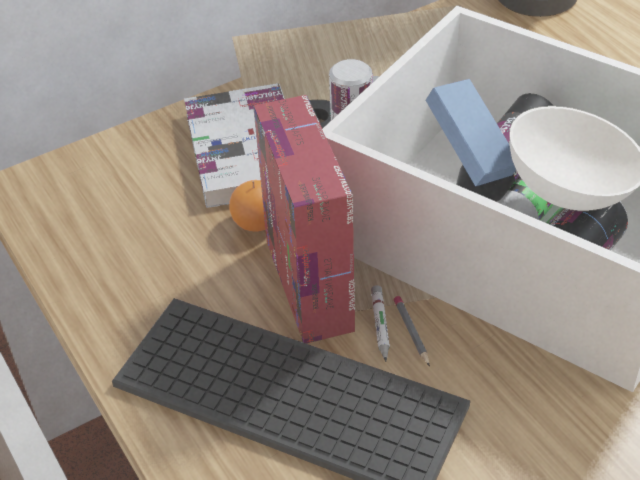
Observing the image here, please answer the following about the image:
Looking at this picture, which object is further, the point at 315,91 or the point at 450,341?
the point at 315,91

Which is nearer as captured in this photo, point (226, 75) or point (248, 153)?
point (248, 153)

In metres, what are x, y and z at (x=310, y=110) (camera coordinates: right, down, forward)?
(-0.010, -0.138, 1.143)

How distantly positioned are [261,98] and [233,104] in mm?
39

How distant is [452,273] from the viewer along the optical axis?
3.885 ft

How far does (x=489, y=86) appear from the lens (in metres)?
1.379

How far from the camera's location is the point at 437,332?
1.192 metres

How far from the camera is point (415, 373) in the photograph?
45.40 inches

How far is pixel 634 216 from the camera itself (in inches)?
51.42

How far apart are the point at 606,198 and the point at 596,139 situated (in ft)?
0.424

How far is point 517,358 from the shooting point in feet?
3.814

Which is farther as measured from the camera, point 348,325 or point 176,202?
point 176,202

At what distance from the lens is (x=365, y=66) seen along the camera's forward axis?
1322mm

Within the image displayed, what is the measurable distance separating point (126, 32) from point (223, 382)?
0.679m

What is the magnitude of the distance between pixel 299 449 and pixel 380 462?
83mm

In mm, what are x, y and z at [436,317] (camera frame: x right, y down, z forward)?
(131, 87, 1208)

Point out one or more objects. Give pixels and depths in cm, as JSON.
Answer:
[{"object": "marker", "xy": [380, 320], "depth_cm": 119.0}, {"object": "block", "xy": [472, 131], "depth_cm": 120.2}]

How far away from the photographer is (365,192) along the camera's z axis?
118.9 centimetres
